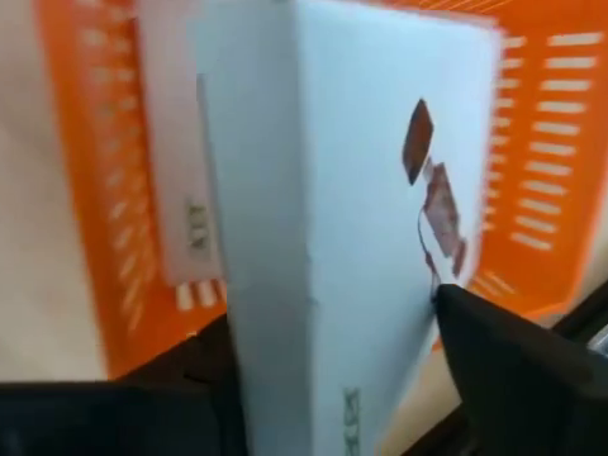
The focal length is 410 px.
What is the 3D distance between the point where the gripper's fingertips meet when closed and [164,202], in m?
0.075

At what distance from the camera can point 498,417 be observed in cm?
7.5

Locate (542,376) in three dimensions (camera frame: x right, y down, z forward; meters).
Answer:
(0.037, 0.023, 0.062)

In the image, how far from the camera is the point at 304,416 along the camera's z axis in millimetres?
74

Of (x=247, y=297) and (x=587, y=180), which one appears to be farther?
(x=587, y=180)

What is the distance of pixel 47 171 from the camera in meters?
0.124

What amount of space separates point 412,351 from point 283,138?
0.208 feet

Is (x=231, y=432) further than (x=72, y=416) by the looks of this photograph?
Yes

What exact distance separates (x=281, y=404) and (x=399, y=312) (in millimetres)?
33

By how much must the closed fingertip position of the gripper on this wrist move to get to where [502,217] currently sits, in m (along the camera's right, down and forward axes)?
(0.071, -0.024, 0.066)

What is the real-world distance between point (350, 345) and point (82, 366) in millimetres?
112

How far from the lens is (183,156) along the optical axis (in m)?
0.138

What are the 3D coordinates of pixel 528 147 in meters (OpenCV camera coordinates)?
(0.091, -0.033, 0.162)

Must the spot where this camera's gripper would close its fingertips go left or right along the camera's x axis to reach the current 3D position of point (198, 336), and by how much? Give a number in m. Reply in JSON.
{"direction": "left", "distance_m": 0.034}

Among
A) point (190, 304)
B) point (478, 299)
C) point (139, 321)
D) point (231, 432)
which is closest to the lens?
point (231, 432)

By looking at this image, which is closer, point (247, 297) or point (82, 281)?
point (247, 297)

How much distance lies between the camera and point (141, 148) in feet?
0.431

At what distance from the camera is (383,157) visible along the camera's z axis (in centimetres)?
7.8

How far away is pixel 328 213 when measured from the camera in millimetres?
67

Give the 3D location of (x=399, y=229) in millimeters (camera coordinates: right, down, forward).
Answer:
(20, 0, 86)

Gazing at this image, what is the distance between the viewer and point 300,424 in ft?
0.244

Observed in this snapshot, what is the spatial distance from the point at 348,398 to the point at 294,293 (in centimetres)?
3.0

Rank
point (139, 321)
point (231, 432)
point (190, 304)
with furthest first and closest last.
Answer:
point (190, 304)
point (139, 321)
point (231, 432)

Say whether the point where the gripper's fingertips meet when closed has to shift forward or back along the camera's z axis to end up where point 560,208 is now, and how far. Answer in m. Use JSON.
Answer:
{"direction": "forward", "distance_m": 0.049}

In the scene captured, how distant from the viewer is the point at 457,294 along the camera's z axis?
0.096 metres

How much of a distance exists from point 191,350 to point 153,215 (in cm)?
8.3

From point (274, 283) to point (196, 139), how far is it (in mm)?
88
